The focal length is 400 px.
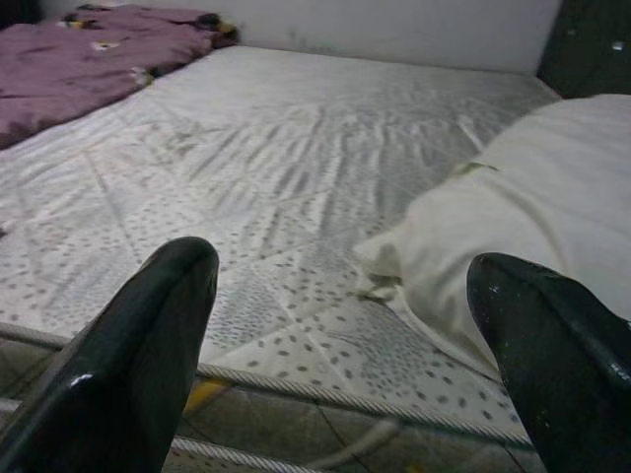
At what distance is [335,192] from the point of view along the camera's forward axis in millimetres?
607

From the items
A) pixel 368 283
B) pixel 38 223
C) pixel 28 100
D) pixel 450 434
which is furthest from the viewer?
pixel 28 100

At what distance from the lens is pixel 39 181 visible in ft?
1.902

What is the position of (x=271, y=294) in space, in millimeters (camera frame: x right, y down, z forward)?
(-49, 59, 419)

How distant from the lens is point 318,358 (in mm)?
358

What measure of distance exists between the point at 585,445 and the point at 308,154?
0.682 meters

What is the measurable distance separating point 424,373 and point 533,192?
18.3 cm

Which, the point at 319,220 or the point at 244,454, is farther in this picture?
the point at 319,220

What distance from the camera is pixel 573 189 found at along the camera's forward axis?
1.094ft

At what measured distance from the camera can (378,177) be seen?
0.660 meters

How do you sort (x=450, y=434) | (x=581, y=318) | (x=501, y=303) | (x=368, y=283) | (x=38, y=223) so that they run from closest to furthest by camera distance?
(x=581, y=318)
(x=501, y=303)
(x=450, y=434)
(x=368, y=283)
(x=38, y=223)

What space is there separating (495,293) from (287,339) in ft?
0.985

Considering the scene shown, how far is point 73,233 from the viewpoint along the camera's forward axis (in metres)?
0.484

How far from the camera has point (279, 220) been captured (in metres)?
0.534

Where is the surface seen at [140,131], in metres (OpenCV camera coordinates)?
(-0.334, -0.199, 0.753)

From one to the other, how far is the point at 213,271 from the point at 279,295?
32.4 cm

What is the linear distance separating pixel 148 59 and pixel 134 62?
0.041 meters

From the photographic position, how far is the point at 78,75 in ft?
3.080

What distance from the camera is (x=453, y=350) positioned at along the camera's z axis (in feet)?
1.190

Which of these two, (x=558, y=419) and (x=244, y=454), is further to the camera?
(x=244, y=454)

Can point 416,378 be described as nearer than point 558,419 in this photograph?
No

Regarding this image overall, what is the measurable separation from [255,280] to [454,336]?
207 mm

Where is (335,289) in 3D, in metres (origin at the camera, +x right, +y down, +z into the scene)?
(0.018, 0.056, 0.431)
